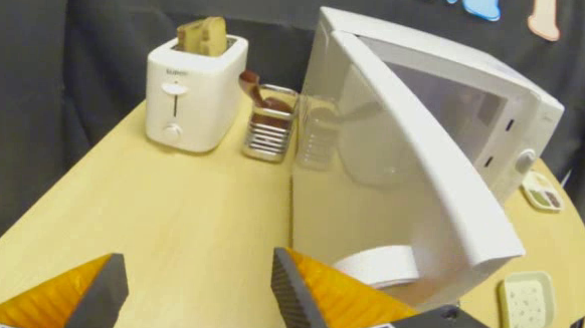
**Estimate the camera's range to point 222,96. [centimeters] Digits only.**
47.7

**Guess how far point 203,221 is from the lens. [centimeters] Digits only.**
40.5

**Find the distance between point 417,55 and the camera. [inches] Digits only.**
16.2

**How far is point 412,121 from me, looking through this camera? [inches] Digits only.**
7.4

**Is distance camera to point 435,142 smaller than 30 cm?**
Yep

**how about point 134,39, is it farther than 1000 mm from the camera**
Nope

